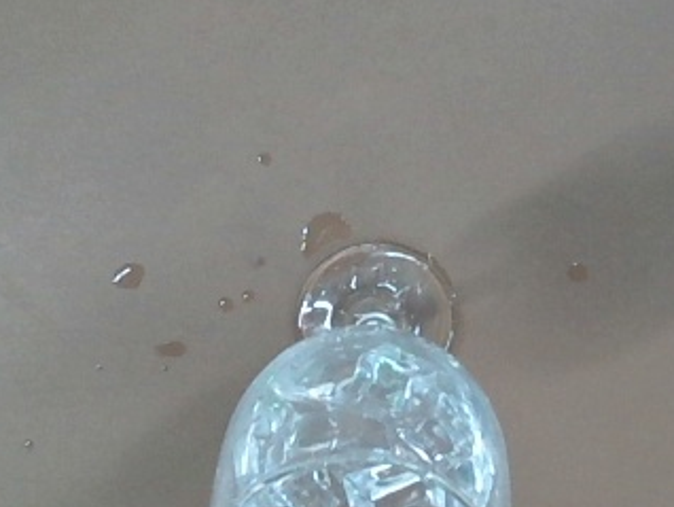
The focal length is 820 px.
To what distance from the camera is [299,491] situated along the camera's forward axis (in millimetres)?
195

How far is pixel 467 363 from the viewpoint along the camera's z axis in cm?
36.1

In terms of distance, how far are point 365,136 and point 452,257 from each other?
0.06 m

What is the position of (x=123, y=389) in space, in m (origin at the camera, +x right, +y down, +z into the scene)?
(-0.095, 0.061, 0.376)

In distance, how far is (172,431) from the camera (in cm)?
37.9

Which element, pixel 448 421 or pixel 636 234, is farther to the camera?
pixel 636 234

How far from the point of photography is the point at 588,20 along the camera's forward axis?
12.86 inches

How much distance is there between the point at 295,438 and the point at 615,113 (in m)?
0.21

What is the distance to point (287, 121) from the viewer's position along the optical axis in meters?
0.34

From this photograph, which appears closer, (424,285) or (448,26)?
(448,26)

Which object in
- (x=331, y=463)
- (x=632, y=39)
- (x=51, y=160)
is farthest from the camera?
(x=51, y=160)

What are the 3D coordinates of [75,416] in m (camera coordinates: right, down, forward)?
(-0.118, 0.074, 0.381)

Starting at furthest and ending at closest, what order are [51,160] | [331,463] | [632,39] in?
[51,160], [632,39], [331,463]

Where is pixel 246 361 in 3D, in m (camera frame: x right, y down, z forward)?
(-0.039, 0.048, 0.369)

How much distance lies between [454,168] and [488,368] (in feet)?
0.30

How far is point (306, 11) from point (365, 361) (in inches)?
7.12

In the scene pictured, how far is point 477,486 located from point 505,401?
17.5 centimetres

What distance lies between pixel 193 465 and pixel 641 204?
23.1cm

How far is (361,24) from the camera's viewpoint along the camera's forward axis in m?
0.33

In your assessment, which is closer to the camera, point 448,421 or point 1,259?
point 448,421

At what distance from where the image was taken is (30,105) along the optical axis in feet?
1.15

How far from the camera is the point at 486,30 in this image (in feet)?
1.08

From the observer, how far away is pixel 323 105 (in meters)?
0.34
